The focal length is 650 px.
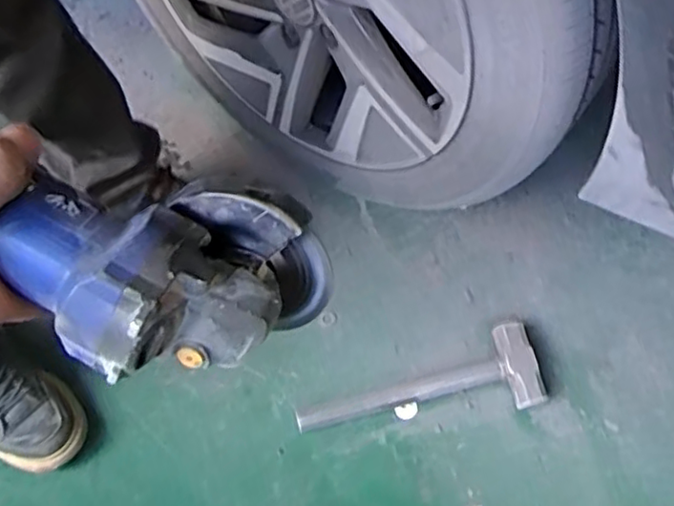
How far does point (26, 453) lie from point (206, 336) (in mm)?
553

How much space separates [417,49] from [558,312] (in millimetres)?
457

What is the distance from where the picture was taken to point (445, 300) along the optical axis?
36.23 inches

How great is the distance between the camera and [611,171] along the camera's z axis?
0.612m

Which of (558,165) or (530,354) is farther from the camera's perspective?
(558,165)

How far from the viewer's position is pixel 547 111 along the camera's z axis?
61.0 cm

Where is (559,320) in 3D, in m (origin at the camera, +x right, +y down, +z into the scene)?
(0.311, 0.094, 0.912)

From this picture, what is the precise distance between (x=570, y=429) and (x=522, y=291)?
0.195 meters

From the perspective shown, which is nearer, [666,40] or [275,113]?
[666,40]

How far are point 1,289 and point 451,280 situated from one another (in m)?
0.705

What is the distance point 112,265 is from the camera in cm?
28.9

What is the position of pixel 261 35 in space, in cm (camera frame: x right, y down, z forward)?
(-9.8, -27.9, 84.1)

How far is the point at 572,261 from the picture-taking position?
958 mm

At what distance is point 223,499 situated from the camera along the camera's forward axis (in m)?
0.790

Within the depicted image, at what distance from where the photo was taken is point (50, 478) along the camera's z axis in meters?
0.790

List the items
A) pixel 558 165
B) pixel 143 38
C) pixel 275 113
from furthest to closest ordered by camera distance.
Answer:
1. pixel 143 38
2. pixel 558 165
3. pixel 275 113

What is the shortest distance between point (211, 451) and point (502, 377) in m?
0.383

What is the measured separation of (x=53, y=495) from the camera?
785 millimetres

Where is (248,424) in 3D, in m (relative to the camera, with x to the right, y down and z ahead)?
(-0.112, 0.217, 0.829)

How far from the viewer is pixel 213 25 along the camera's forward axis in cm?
88.3

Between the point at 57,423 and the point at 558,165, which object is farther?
the point at 558,165

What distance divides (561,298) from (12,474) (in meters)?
0.753

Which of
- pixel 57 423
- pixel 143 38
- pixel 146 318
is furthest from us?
pixel 143 38
